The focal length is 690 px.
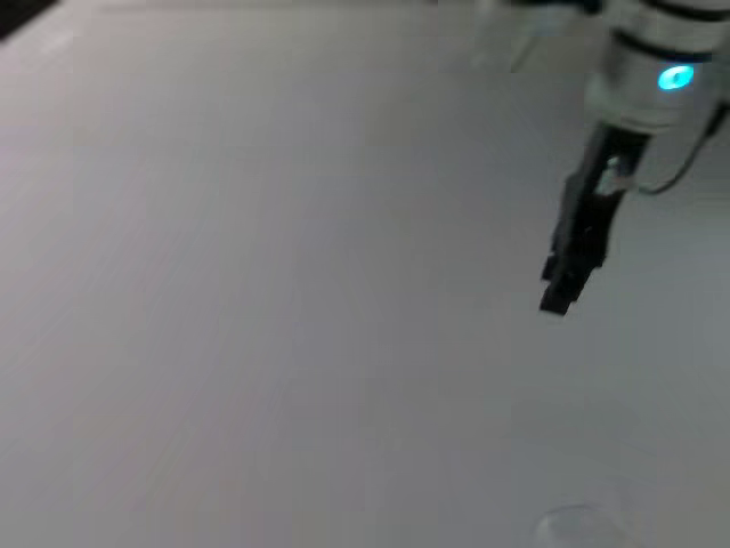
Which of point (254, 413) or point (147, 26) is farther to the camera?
point (147, 26)

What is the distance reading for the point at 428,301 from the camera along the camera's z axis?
0.66 meters

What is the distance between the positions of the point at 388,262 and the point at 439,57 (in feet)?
1.54

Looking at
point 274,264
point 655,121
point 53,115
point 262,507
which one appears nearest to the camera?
point 655,121

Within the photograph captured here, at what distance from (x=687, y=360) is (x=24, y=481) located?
55.0cm

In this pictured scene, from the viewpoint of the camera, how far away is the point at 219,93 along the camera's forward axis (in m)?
1.02

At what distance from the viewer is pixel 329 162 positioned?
33.54 inches

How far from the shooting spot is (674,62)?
0.37 m

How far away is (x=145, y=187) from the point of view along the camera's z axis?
847mm

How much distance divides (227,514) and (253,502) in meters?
0.02

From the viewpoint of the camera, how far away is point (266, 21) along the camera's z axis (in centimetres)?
119.5

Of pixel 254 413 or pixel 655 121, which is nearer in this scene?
pixel 655 121

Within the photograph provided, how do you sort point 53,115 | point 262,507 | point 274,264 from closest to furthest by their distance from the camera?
point 262,507 < point 274,264 < point 53,115

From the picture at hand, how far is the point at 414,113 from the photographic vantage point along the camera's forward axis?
922 millimetres

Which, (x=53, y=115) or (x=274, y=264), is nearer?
(x=274, y=264)

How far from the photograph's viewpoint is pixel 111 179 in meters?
0.87

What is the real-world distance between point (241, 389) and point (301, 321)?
9.2cm

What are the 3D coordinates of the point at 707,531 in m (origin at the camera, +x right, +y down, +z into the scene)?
(0.243, 0.177, 0.487)

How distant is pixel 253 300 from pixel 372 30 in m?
0.63

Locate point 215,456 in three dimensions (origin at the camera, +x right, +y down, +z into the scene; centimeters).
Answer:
(-11.4, 14.3, 55.7)

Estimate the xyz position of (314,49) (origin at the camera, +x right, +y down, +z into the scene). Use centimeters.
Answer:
(-6.8, -35.8, 109.8)

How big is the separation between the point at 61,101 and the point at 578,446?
0.87 m

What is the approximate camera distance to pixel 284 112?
95.9 cm
